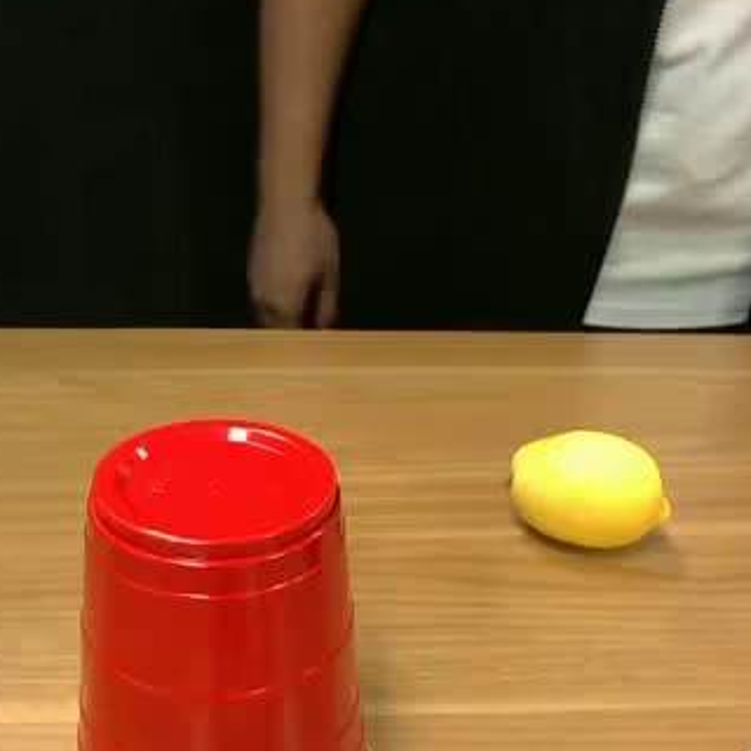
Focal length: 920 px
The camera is 9 inches above the table.
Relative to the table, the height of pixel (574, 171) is 4 inches.
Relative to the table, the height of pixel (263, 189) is 3 inches.
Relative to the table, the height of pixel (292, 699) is 3 inches.
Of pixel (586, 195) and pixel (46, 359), pixel (586, 195) is higher.
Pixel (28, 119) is 5 inches above the table.
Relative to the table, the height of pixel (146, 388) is 0 inches.
